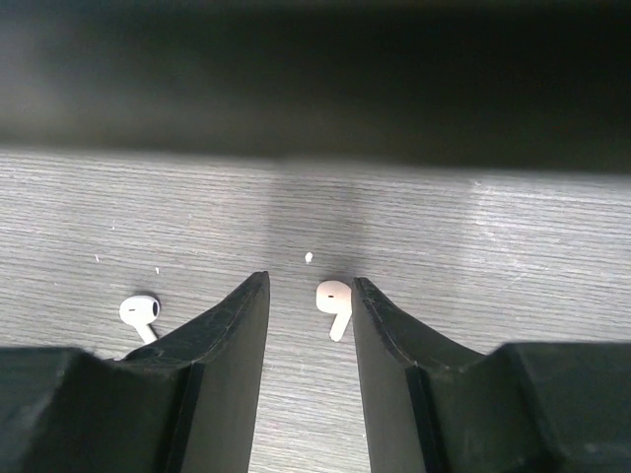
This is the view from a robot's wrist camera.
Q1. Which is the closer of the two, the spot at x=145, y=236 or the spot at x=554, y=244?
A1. the spot at x=554, y=244

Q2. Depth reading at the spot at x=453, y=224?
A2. roughly 0.168 m

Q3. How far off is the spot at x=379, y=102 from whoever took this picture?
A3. roughly 0.160 m

